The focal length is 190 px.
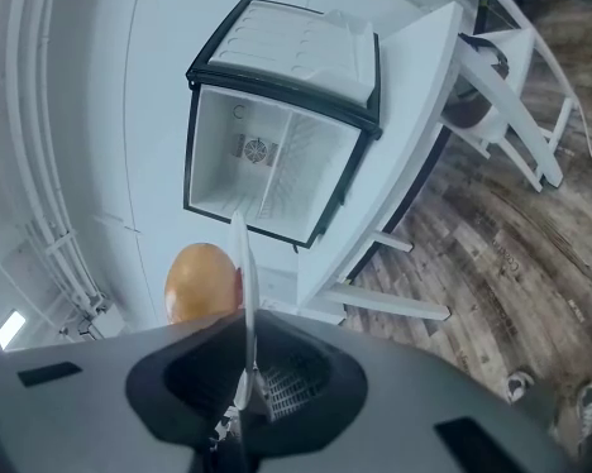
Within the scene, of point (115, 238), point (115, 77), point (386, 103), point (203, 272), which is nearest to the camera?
point (203, 272)

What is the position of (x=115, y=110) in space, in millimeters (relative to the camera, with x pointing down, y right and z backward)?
(-911, -1274, -819)

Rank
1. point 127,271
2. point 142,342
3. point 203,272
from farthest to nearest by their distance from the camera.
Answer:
point 127,271, point 203,272, point 142,342

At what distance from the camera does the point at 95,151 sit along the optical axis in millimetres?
969

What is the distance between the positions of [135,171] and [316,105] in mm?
1526

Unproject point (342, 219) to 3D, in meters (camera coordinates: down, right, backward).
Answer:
(-0.046, 0.130, -0.543)

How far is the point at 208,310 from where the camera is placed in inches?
5.15

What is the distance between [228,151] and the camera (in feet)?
2.135

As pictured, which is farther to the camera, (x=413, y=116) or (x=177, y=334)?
(x=413, y=116)

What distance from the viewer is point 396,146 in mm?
359

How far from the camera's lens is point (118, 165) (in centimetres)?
107.5

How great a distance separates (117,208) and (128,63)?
1.297 meters

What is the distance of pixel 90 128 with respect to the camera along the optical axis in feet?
2.770

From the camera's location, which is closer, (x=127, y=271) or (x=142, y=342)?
(x=142, y=342)

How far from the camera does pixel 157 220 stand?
4.632ft

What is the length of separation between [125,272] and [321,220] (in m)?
2.682

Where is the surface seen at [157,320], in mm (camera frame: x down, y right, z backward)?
(1510, -2260, -2603)

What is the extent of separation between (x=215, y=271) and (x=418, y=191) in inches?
55.29

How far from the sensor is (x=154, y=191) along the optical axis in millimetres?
1240

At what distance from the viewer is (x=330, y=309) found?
158.1 cm

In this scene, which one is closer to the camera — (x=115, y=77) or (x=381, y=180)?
(x=381, y=180)

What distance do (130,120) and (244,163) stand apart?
111.2 cm

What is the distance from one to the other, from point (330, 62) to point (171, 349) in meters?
0.549
